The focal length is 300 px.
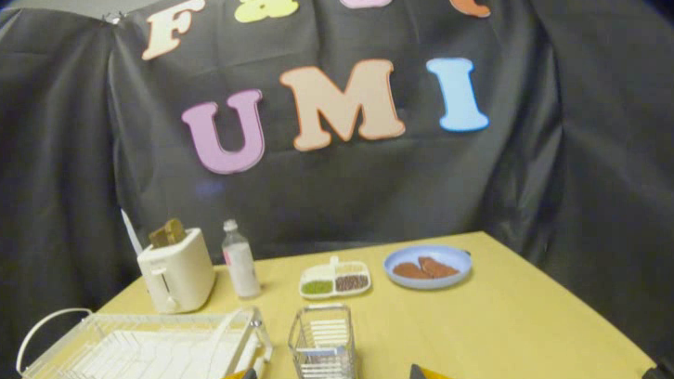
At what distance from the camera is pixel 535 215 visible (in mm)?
922

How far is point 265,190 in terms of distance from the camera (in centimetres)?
103.4

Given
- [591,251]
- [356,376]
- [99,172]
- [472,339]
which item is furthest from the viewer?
[99,172]

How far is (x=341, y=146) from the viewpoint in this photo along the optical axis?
3.292ft

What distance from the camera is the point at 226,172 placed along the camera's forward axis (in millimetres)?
1031

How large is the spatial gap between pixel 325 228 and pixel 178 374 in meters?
0.740

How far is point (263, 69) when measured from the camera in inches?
38.86

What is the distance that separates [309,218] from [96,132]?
995mm

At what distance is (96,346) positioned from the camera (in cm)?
41.7

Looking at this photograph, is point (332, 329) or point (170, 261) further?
point (170, 261)

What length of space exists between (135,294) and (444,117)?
1191 millimetres

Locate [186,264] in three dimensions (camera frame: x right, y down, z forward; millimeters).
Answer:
(-344, 178, 610)

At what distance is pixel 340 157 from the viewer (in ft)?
3.306

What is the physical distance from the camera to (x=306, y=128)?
1.003 metres

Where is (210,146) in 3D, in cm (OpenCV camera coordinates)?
(-44.6, -19.7, 102.2)

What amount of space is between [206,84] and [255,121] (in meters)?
0.274

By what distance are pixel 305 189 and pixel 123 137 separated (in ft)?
2.671

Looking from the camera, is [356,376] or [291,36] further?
[291,36]

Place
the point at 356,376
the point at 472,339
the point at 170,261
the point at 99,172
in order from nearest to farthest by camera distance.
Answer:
the point at 356,376 → the point at 472,339 → the point at 170,261 → the point at 99,172

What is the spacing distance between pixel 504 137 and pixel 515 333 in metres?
0.780

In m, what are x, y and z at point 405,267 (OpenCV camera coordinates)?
(0.160, 0.204, 0.672)

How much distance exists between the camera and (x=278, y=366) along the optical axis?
1.296 feet

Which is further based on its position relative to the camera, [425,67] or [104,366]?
[425,67]
